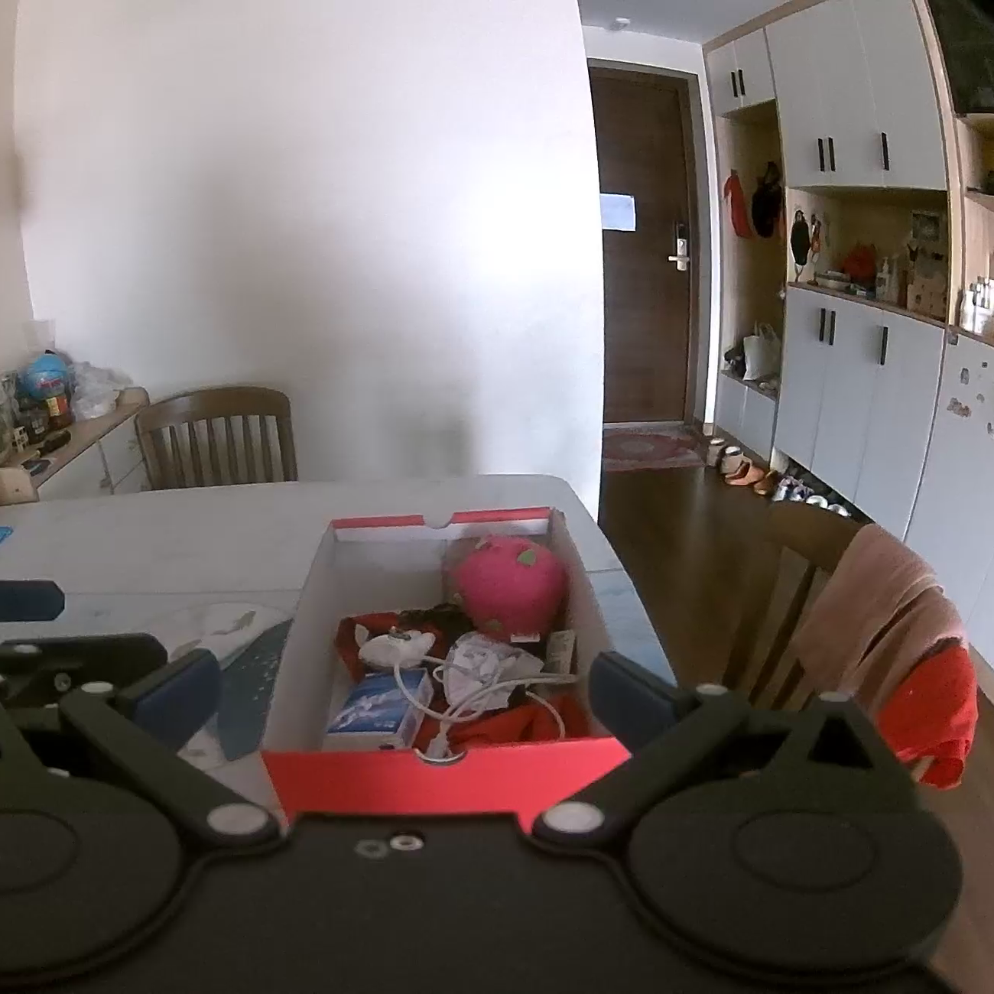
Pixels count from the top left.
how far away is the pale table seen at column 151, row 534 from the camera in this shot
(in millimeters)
The pale table seen at column 151, row 534 sits about 770 millimeters away.
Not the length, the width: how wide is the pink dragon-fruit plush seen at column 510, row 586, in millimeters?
About 96 millimeters across.
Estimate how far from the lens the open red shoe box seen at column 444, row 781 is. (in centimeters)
Roughly 28.9 centimeters.
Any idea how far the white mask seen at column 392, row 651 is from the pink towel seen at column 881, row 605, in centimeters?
Somewhere around 54.2 centimeters.
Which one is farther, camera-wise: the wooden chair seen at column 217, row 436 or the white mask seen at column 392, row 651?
The wooden chair.
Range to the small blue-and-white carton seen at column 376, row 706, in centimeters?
Estimated at 36.5 centimeters.
